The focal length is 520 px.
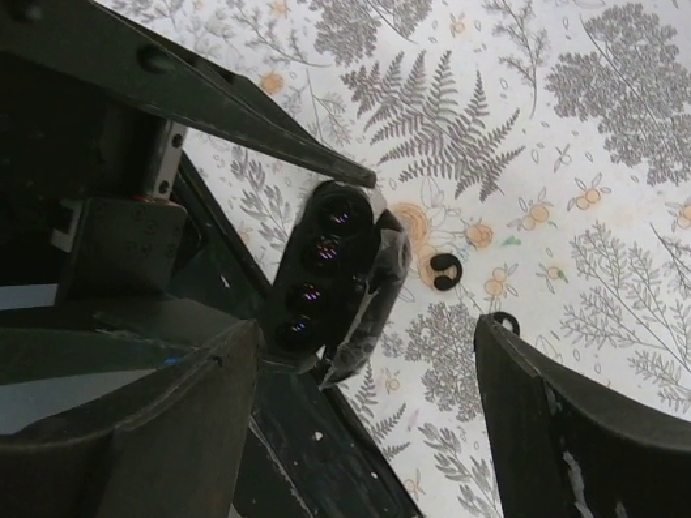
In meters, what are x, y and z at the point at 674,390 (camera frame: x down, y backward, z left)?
(0.084, -0.313, -0.210)

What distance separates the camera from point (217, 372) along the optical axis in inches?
4.32

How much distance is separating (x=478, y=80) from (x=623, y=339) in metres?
0.211

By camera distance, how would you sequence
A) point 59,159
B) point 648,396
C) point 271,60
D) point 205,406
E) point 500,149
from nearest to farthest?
point 205,406 < point 59,159 < point 648,396 < point 500,149 < point 271,60

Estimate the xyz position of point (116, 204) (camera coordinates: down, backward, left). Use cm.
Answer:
(-2.0, -19.4, 8.4)

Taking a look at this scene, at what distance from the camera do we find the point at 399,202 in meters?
0.391

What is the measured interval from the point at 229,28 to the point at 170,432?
1.484ft

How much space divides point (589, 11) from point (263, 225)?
29.3cm

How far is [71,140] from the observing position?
0.551 ft

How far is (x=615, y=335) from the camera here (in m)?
0.328

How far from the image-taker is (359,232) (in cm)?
17.1

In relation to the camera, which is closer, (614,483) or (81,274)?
(614,483)

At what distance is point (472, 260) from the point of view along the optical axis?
36.7 centimetres

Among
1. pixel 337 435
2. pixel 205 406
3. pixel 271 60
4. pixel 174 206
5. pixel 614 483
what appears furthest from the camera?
pixel 271 60

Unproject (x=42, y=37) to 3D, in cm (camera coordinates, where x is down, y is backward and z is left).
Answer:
(-5.7, -13.6, 7.8)

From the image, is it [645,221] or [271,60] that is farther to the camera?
[271,60]

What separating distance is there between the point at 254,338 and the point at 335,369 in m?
0.049

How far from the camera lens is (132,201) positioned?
0.656ft

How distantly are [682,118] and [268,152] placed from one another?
0.299 meters

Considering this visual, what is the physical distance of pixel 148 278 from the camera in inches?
8.60

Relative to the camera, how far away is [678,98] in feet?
1.076

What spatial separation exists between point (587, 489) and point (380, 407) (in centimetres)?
32.0

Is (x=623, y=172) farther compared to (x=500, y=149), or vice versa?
(x=500, y=149)
